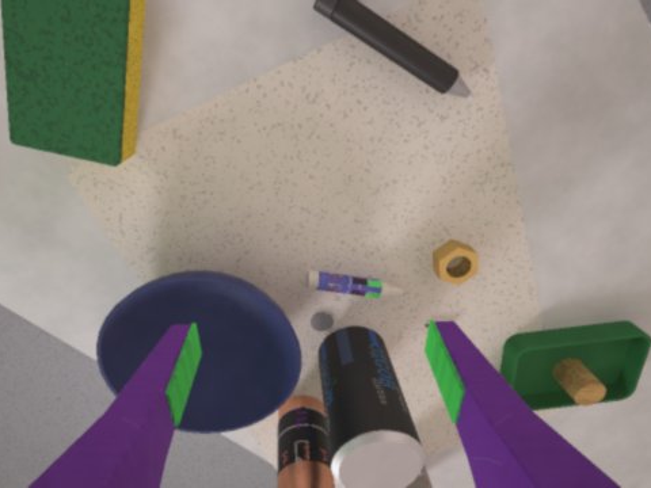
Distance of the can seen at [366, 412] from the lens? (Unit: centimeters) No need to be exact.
Around 28 centimeters.
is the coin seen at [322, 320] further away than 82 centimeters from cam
No.
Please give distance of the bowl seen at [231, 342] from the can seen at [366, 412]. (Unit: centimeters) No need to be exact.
Around 15 centimeters.
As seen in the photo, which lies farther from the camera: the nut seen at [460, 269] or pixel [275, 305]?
The nut seen at [460, 269].
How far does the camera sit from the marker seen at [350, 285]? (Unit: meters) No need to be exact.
Around 0.33 meters.
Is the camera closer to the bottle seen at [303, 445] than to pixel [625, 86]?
No.
